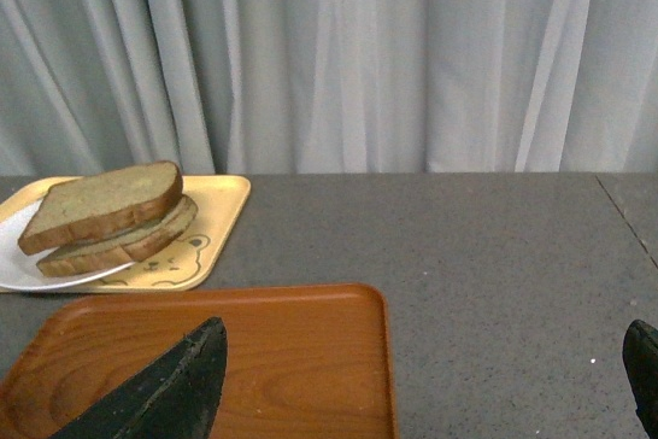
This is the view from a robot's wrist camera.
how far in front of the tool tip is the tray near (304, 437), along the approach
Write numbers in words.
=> fourteen centimetres
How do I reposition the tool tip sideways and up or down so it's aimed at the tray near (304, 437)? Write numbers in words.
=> left seven centimetres and down twenty-three centimetres
